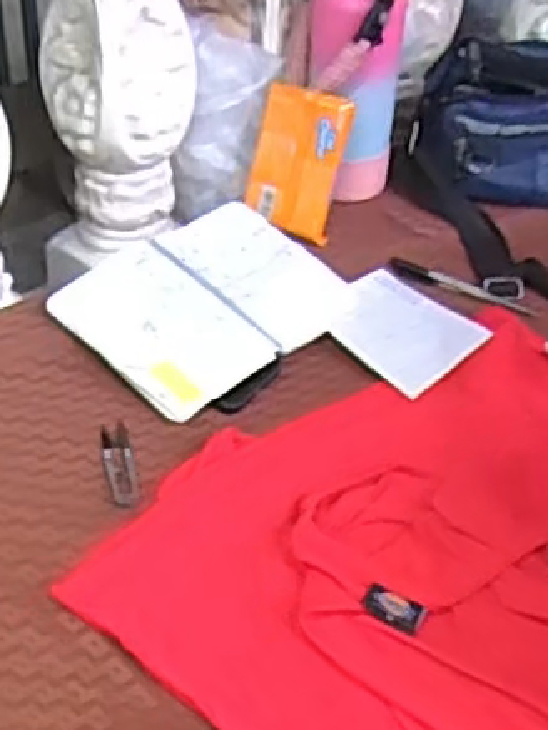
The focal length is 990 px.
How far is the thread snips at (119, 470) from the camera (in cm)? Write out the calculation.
Edge pixels: (111, 427), (127, 508)
Real span ≈ 6.7 cm
Apparent span = √((127 - 111)² + (508 - 427)²) = 83 px
Depth = focal length × real span / apparent span = 990 × 6.7 / 83 = 79.9 cm
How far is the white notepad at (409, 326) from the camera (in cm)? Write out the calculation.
Edge pixels: (349, 283), (472, 354)
Real span ≈ 13.2 cm
Apparent span = √((472 - 349)² + (354 - 283)²) = 142 px
Depth = focal length × real span / apparent span = 990 × 13.2 / 142 = 92.0 cm
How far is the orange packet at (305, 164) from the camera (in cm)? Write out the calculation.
Edge pixels: (314, 90), (283, 232)
Real span ≈ 14.3 cm
Apparent span = √((314 - 283)² + (232 - 90)²) = 145 px
Depth = focal length × real span / apparent span = 990 × 14.3 / 145 = 97.6 cm
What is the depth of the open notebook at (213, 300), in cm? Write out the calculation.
Edge pixels: (46, 308), (344, 283)
Real span ≈ 27.5 cm
Apparent span = √((344 - 46)² + (308 - 283)²) = 299 px
Depth = focal length × real span / apparent span = 990 × 27.5 / 299 = 91.1 cm
